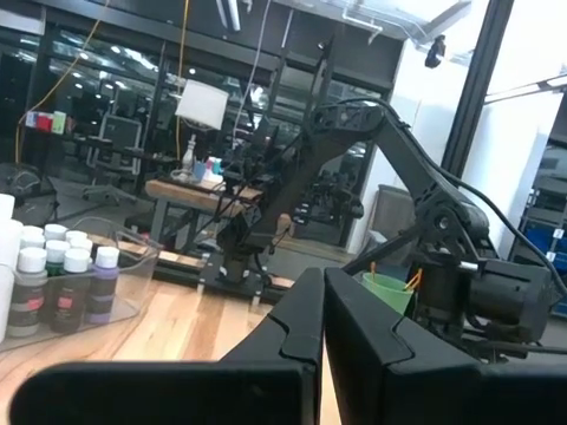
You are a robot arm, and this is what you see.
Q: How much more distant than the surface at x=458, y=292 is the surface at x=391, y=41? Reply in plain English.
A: The surface at x=391, y=41 is farther by 3.68 m.
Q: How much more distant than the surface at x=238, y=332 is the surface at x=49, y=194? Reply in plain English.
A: The surface at x=49, y=194 is farther by 2.96 m.
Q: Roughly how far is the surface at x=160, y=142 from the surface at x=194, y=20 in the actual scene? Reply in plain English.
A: Best guess: 1.25 m.
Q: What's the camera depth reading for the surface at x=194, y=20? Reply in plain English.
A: Roughly 3.81 m.
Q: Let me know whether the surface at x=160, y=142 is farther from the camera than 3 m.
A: yep
